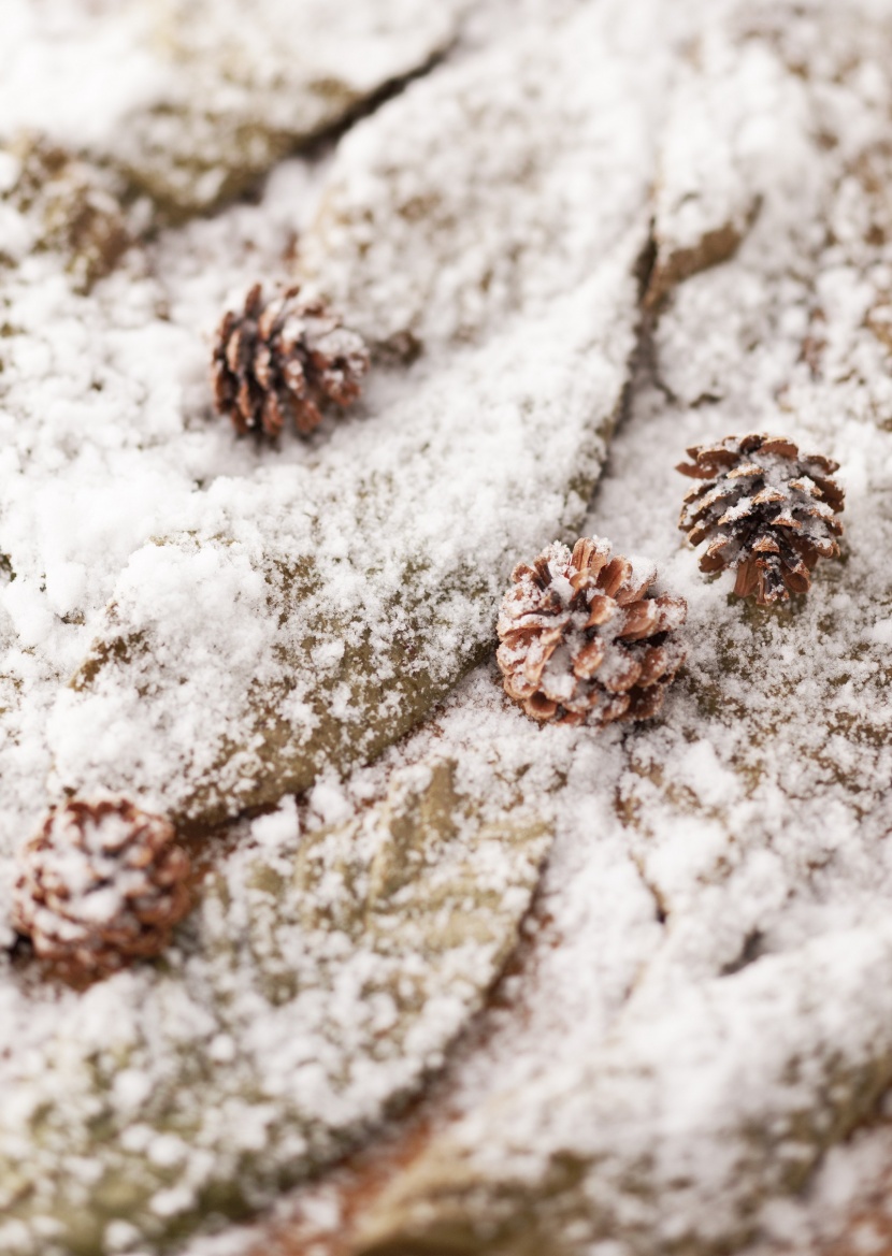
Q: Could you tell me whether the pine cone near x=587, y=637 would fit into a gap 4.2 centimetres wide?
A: yep
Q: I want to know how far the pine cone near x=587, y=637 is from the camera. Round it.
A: I'd estimate 12 centimetres.
